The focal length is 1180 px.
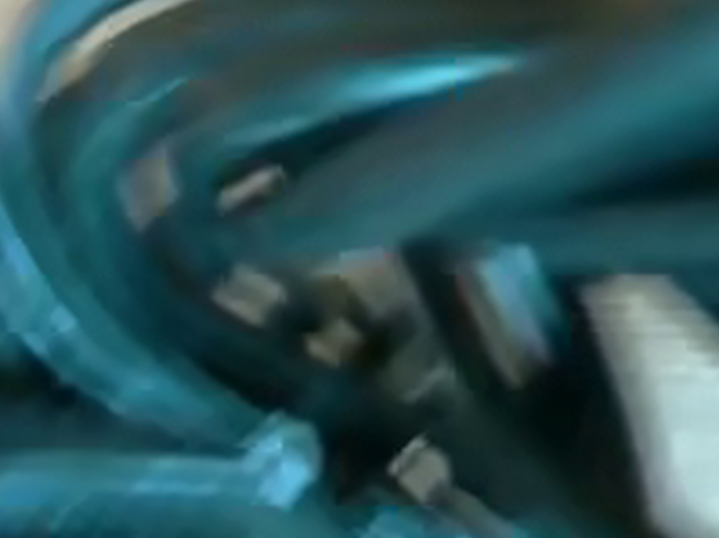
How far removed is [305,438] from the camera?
0.436 feet

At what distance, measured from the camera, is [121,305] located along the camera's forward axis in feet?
0.434

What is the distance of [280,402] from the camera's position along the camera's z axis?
0.444 feet

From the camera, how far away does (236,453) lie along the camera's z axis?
0.134 meters

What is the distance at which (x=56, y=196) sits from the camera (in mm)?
129

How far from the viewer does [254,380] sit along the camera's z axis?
13.5 cm

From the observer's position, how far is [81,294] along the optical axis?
13.3 cm

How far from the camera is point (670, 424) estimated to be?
0.275 meters

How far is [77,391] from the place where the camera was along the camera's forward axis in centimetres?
14.8
